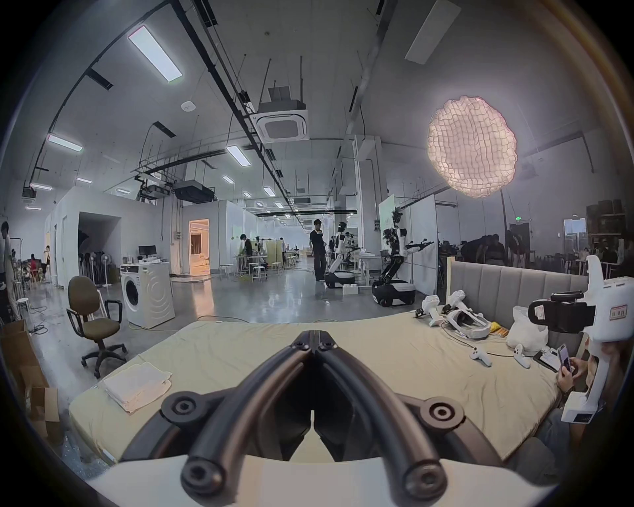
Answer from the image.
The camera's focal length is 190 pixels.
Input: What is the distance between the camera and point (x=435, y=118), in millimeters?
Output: Roughly 1058 mm.
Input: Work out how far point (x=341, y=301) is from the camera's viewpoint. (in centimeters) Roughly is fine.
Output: Roughly 327 cm.
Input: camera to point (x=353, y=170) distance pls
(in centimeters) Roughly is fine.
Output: Roughly 714 cm.
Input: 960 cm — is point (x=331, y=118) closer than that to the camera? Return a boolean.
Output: True
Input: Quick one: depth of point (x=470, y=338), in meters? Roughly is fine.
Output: Roughly 0.69 m.
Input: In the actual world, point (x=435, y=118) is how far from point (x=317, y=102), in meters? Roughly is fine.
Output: Roughly 4.65 m.
